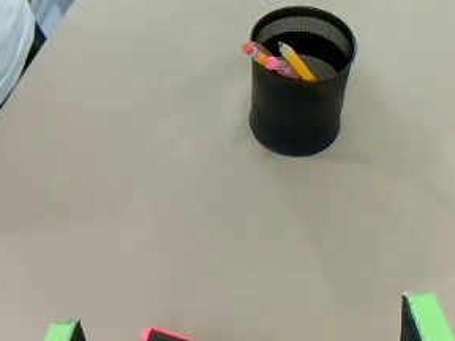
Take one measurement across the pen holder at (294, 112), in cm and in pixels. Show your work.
Actual size ≈ 12.6 cm
Edge pixels: (301, 155), (304, 7)
Apparent size = √((304 − 301)² + (155 − 7)²) = 148 px
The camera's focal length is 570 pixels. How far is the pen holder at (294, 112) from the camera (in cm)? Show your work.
Distance = focal length × actual size / apparent size = 570 × 12.6 / 148 = 48.5 cm
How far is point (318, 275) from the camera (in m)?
0.437
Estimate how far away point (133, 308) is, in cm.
42.7
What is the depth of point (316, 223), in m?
0.461
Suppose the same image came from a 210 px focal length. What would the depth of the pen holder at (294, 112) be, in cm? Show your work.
Distance = focal length × actual size / apparent size = 210 × 12.6 / 148 = 17.9 cm
